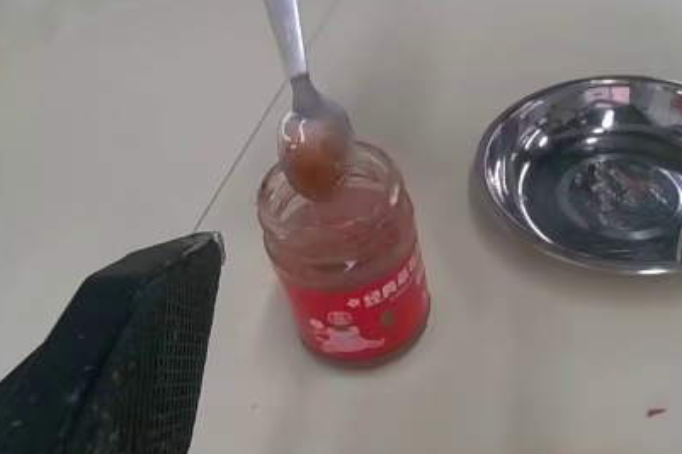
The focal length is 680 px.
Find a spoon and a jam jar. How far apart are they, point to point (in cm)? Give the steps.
Spoon: at (317, 130), depth ≈ 22.8 cm
Jam jar: at (342, 252), depth ≈ 23.1 cm
Difference in the image plane ≈ 4.3 cm
Depth difference = 23.1 − 22.8 = 0.3 cm
Distance = √(difference in the image plane² + depth difference²) = √(4.3² + 0.3²) = 4.3 cm
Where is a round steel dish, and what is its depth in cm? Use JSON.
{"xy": [596, 167], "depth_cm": 33.8}
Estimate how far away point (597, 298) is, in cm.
28.3
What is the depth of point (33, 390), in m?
0.06
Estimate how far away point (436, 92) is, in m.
0.41
